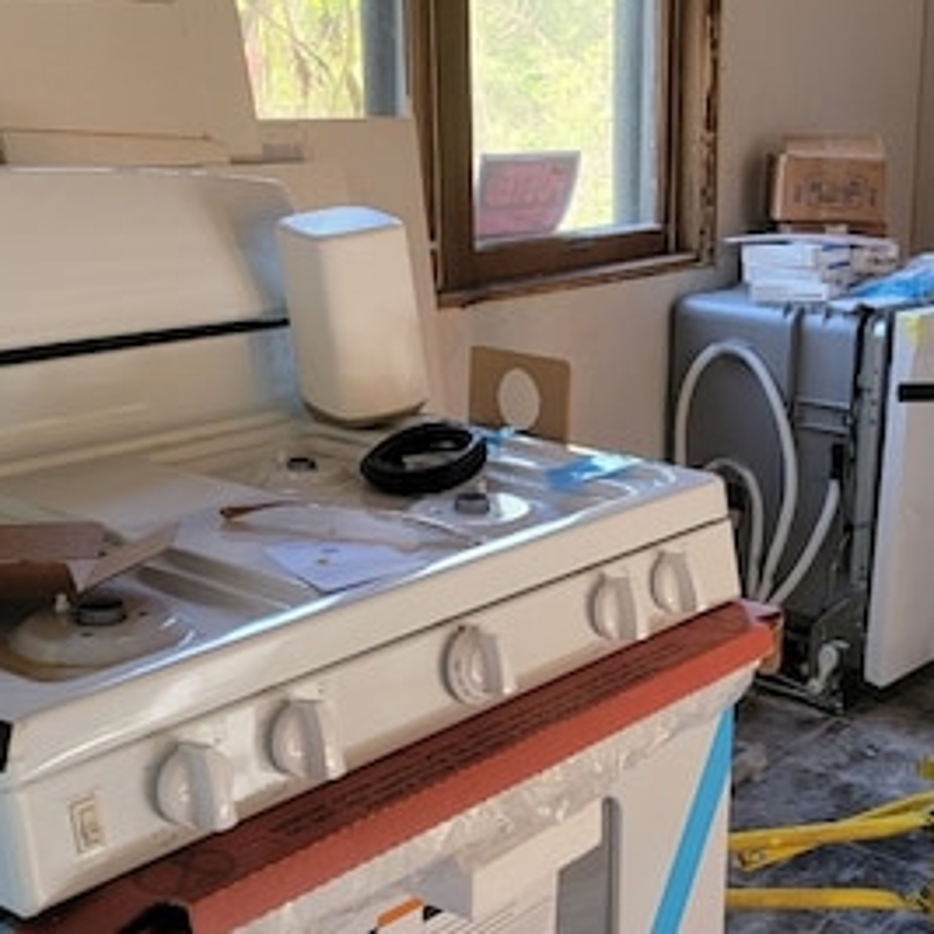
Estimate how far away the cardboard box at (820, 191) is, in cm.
382.4
